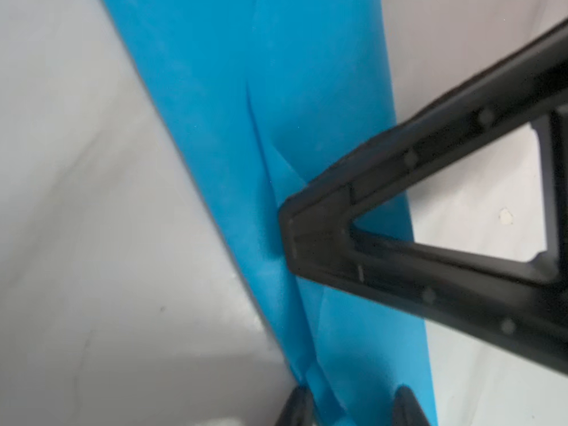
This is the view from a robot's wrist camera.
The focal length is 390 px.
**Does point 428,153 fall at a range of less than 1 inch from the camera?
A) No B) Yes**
A

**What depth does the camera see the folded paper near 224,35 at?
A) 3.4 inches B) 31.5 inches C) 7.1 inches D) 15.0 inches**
A

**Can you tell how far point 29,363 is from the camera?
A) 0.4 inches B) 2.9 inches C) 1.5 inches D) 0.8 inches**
B

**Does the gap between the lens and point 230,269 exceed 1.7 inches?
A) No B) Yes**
B

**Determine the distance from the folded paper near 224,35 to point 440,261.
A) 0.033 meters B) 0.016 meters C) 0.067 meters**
C

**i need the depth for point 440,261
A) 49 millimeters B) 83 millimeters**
B

